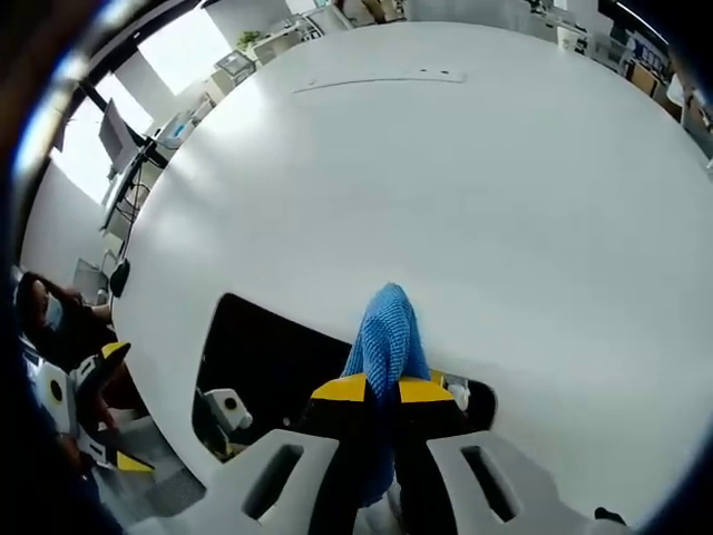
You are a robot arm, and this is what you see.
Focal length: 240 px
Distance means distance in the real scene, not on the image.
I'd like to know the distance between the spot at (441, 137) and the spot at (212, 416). 13.2 in
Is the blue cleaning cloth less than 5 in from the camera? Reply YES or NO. YES
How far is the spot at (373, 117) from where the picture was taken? 8.8 in
